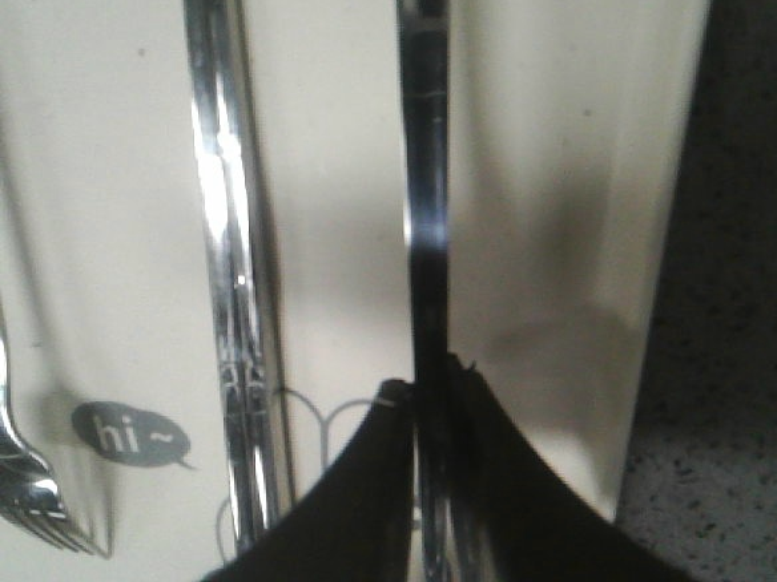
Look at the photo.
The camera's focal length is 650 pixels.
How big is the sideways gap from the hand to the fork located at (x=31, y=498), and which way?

9.6cm left

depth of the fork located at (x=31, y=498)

about 15.7cm

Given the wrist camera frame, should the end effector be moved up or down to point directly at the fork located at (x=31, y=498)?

down

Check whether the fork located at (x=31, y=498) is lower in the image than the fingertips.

yes

